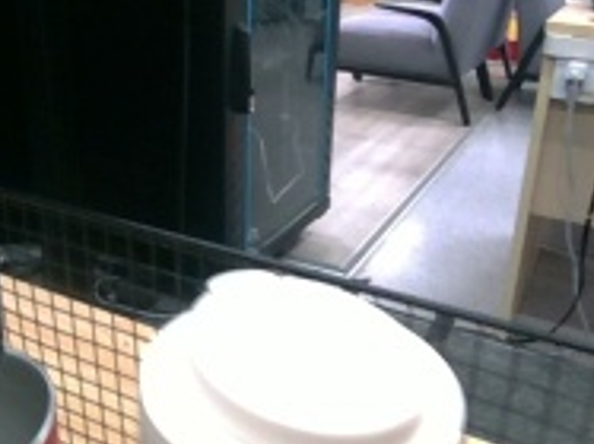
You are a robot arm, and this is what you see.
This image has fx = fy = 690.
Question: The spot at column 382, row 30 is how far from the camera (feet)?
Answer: 10.2

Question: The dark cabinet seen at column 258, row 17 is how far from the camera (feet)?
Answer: 4.8

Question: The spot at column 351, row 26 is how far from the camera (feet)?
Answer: 10.3

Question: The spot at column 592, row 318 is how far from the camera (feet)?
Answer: 5.8

